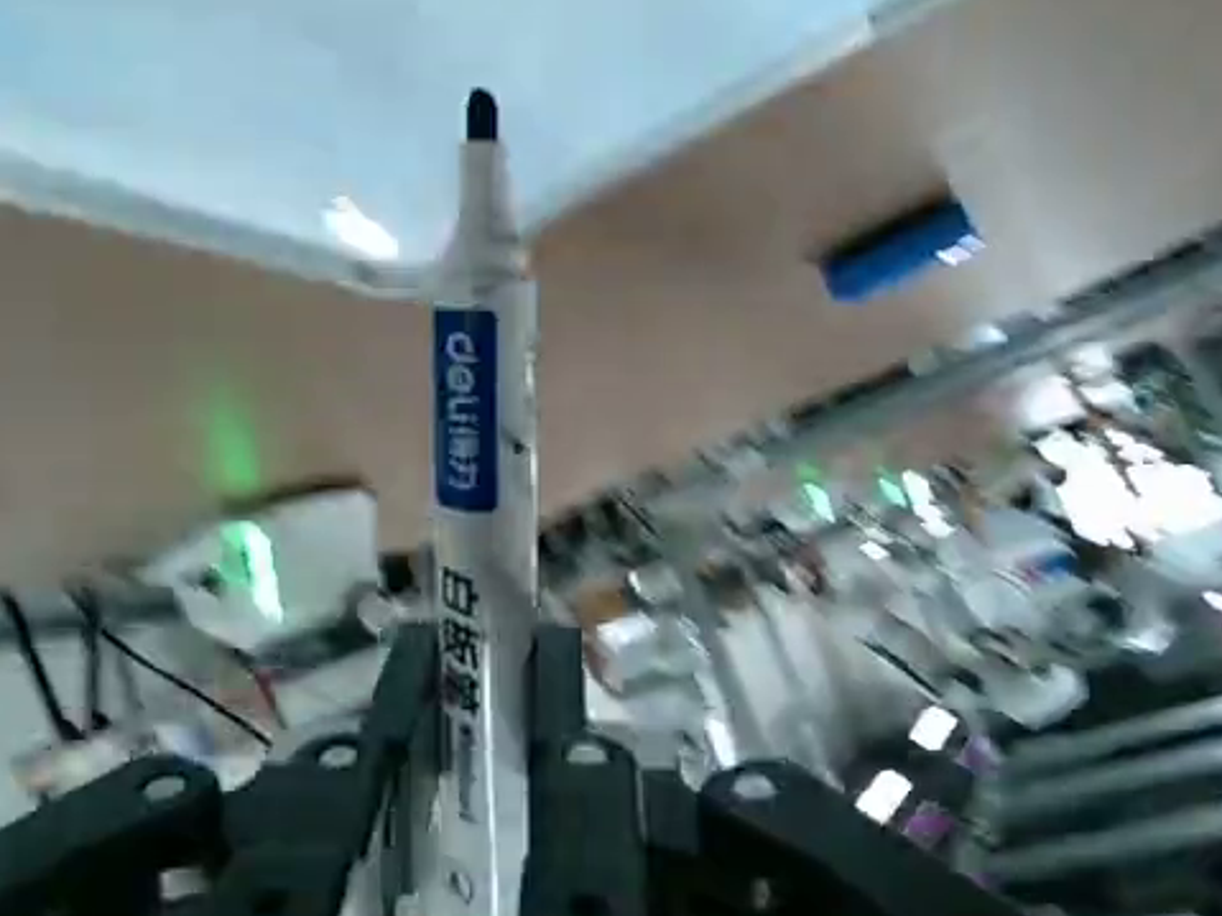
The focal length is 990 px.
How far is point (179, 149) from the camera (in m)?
0.328
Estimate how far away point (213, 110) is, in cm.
31.6
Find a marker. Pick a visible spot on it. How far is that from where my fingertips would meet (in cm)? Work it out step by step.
Where the fingertips would meet: at (492, 677), depth ~ 15.6 cm
Marker: at (485, 292), depth ~ 13.4 cm
Forward = object depth - fingertip depth = 13.4 - 15.6 = -2.2 cm
Right of the fingertips ~ 0.0 cm
Down from the fingertips ~ -5.9 cm
Straight-line distance = sqrt(forward**2 + right**2 + down**2) = sqrt((-2.2)**2 + 0.0**2 + (-5.9)**2) = 6.3 cm
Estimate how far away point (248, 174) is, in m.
0.359
